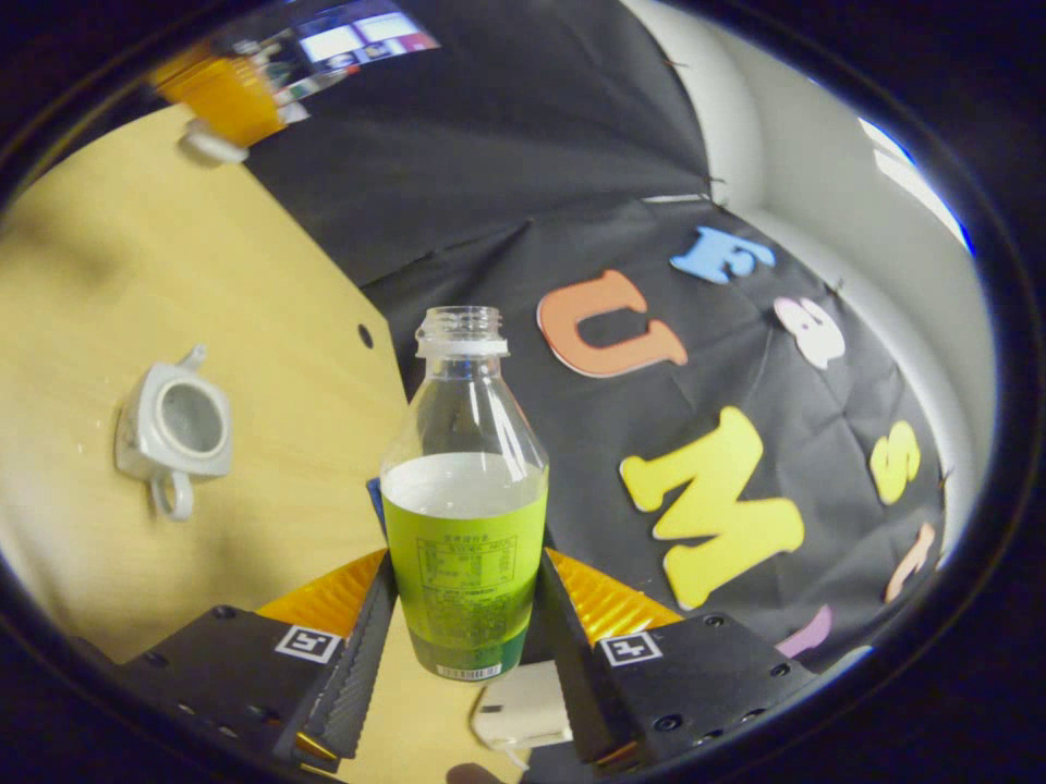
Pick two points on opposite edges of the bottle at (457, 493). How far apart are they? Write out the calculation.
Physical size: about 5.2 cm
Opposite edges: (381, 493), (546, 493)
Apparent size = 546 - 381 = 165 px
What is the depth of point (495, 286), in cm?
85.4
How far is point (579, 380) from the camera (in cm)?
66.2
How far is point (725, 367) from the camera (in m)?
0.61
